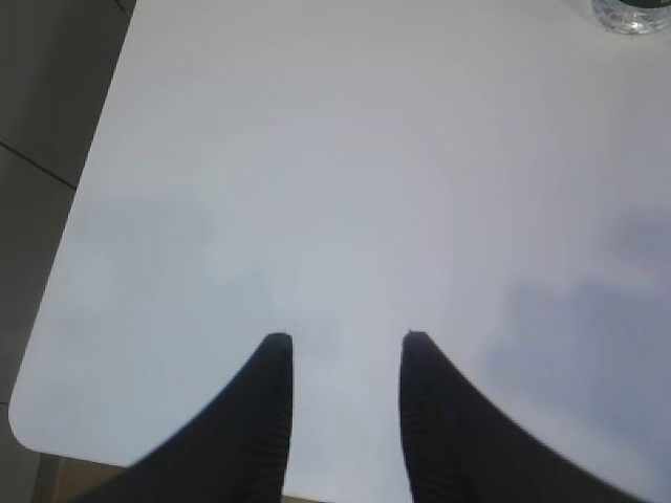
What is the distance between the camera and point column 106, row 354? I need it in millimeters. 338
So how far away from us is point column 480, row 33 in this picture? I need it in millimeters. 366
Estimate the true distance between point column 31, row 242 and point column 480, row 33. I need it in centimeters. 68.2
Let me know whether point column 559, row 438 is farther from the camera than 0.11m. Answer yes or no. Yes.
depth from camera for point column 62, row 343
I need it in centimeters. 34.7
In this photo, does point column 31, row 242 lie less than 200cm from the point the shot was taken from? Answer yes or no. Yes.
